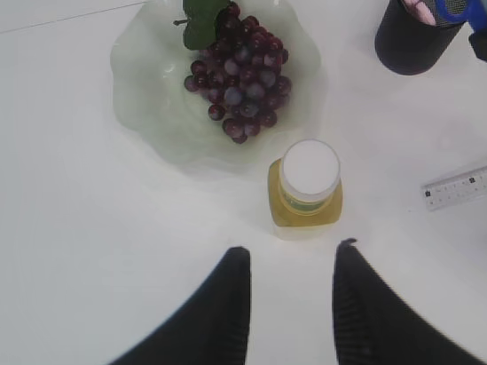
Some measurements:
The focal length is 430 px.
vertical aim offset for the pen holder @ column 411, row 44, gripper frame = 2 cm up
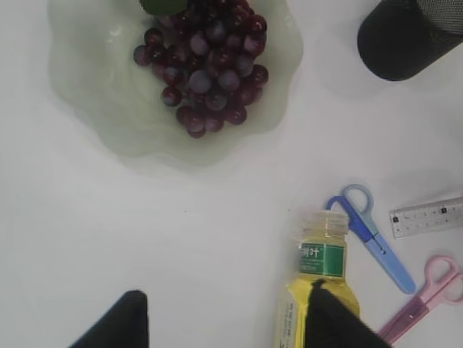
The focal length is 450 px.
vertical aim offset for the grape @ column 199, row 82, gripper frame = 3 cm up
